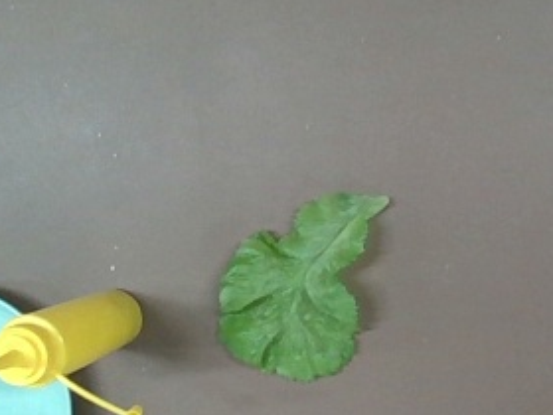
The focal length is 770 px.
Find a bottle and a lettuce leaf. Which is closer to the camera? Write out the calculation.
Bottle: at (64, 334), depth ≈ 48.9 cm
Lettuce leaf: at (297, 289), depth ≈ 59.6 cm
Compare the depths: 48.9 < 59.6
Closer: bottle
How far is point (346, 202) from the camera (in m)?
0.595
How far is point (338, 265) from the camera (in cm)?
58.9
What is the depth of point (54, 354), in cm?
47.9
